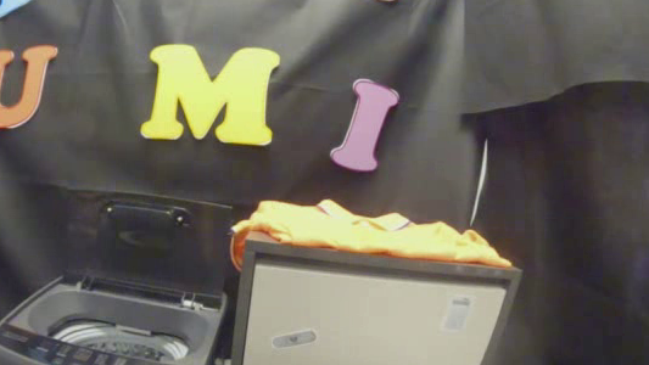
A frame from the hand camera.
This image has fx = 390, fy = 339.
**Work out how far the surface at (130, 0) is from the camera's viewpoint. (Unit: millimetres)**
922

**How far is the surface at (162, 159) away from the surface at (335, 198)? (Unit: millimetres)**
489

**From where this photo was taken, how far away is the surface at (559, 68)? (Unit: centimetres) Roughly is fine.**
70

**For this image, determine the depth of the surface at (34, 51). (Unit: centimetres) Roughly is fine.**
88

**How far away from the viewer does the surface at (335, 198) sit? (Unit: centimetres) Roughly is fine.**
109

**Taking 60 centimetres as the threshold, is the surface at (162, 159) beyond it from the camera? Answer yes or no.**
Yes.

